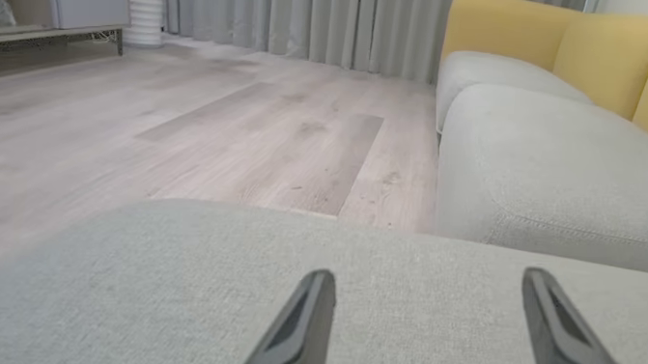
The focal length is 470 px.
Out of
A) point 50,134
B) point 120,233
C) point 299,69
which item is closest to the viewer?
point 120,233

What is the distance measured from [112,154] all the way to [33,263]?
125.1 cm

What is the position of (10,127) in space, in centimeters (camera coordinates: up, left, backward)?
(15.2, 92.5, -163.7)

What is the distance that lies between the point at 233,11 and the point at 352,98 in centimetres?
151.0

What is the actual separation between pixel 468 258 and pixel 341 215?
91.5 centimetres

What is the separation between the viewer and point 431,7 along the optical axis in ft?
11.335

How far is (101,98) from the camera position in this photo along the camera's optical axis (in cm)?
206.2

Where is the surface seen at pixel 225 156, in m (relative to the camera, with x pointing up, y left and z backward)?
(0.073, 0.299, -1.599)

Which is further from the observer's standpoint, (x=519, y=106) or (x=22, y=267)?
(x=519, y=106)

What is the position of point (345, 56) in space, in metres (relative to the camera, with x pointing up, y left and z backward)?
(0.923, -0.175, -3.691)

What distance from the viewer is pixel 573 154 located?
759 mm

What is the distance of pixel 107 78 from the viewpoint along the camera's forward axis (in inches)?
93.00

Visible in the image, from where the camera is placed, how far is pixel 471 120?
1079 mm

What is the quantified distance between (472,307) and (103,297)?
0.224 metres

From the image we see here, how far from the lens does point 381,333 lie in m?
0.263

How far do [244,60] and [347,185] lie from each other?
205.8 centimetres

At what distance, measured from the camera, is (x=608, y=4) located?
8.940 feet

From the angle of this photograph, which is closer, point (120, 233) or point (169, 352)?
point (169, 352)

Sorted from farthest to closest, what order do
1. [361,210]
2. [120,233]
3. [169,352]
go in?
[361,210] → [120,233] → [169,352]

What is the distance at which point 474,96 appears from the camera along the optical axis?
134.2 cm

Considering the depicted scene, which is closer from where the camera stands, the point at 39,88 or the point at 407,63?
the point at 39,88

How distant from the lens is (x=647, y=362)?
240 mm

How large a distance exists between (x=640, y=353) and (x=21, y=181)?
1.387m
